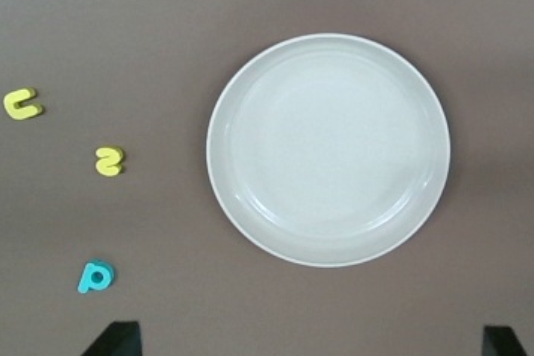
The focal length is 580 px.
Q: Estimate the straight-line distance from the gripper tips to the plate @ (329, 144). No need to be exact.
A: About 329 mm.
